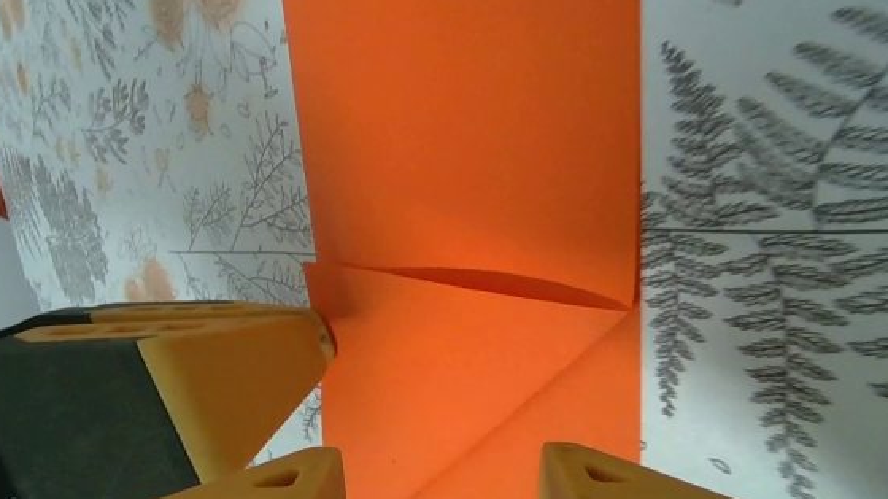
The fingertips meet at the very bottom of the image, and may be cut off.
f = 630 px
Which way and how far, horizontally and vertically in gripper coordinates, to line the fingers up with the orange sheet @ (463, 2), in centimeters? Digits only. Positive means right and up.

[0.4, 6.1]

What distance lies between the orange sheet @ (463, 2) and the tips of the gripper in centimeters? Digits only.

8.6

